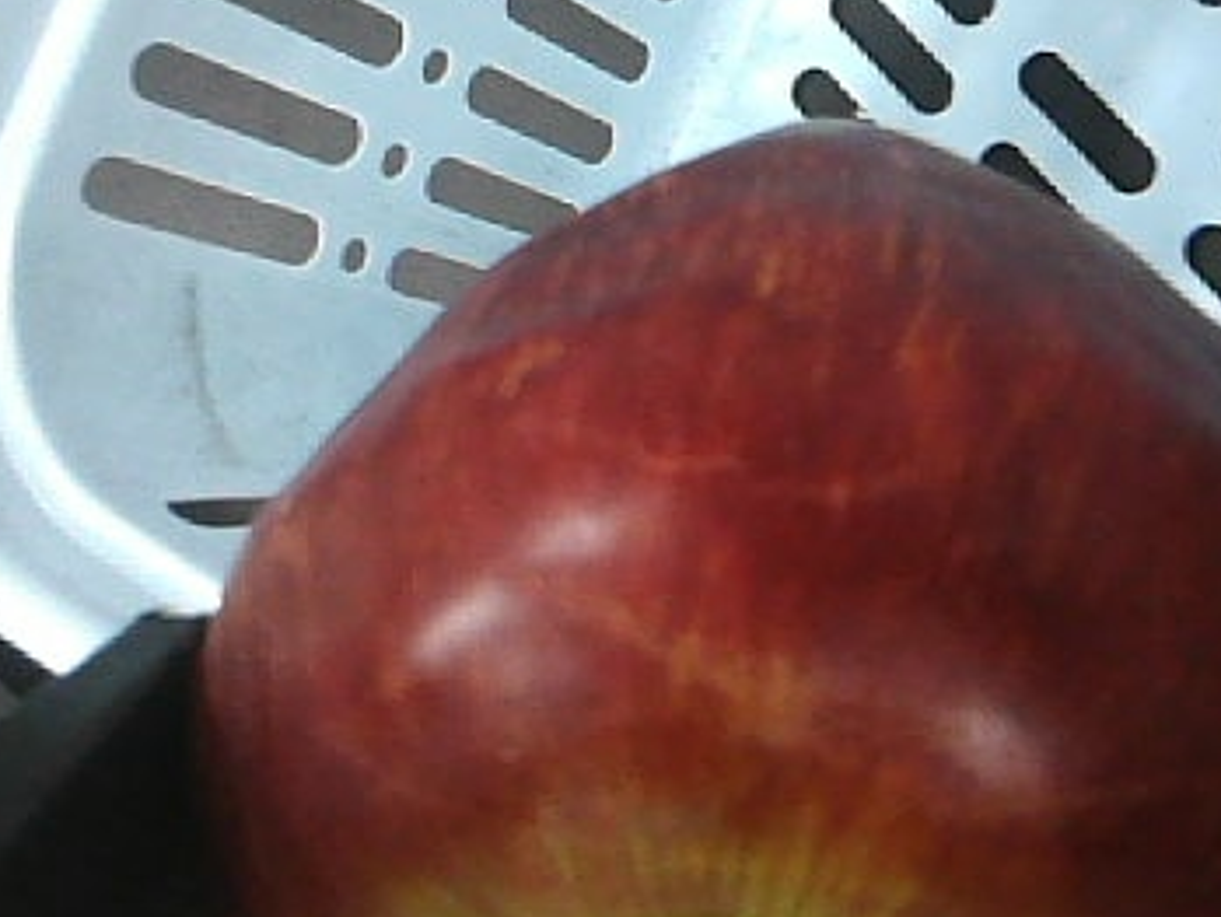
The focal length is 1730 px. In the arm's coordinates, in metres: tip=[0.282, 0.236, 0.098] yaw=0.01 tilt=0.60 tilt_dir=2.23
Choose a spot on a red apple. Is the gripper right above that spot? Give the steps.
Red apple: at (785, 652)
Where the gripper would land: (795, 766)
Gap right in the picture ≈ 0.010 m
Gap up in the picture ≈ 0.011 m
Picture right, in the arm's axes = (cos(yaw), sin(yaw)) = (cos(0.01), sin(0.01)) = (1.000, 0.010)
Picture up, in the arm's axes = (-sin(yaw), cos(yaw)) = (-0.010, 1.000)
Move = gap right · picture right + gap up · picture up = 0.010 · (1.000, 0.010) + 0.011 · (-0.010, 1.000) = (0.010, 0.011) m
New position = tip + move = (0.282, 0.236) + (0.010, 0.011) = (0.292, 0.247) m
Distance to move = √(0.010² + 0.011²) = 0.015 m
Lined up (within 0.02 m)? 0.015 < 0.02, so yes
